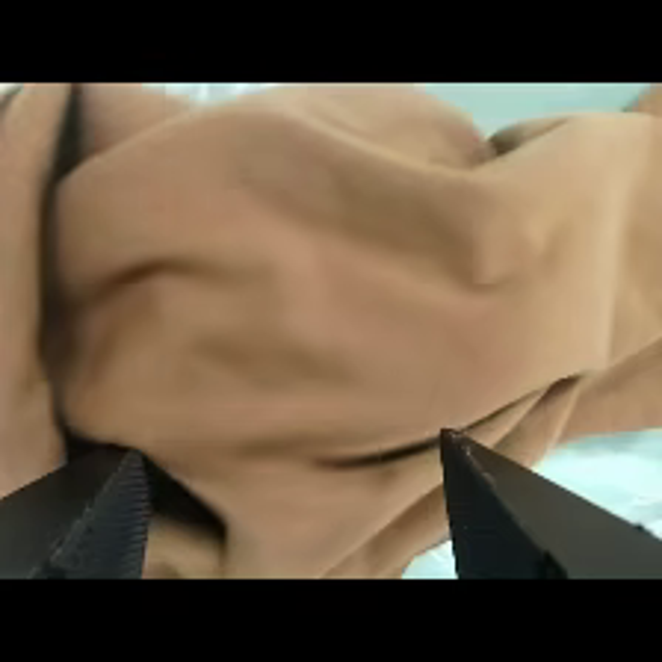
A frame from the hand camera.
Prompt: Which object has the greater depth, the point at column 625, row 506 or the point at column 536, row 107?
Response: the point at column 625, row 506

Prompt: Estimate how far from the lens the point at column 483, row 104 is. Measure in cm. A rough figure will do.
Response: 28 centimetres

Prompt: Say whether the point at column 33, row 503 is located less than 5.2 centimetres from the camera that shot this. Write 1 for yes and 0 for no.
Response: 0

